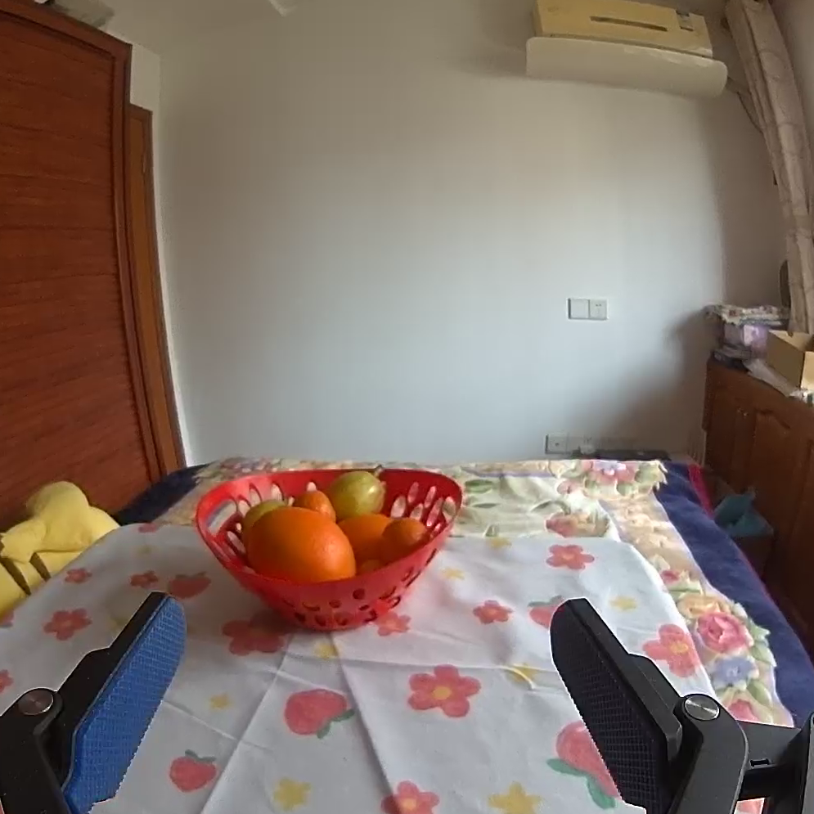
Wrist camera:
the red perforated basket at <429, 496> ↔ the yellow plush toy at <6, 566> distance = 64.3 centimeters.
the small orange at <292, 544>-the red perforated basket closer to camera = The small orange.
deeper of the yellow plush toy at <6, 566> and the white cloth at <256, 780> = The yellow plush toy.
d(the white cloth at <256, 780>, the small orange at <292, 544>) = 18.0 centimeters.
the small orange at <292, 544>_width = 8.5 centimeters.
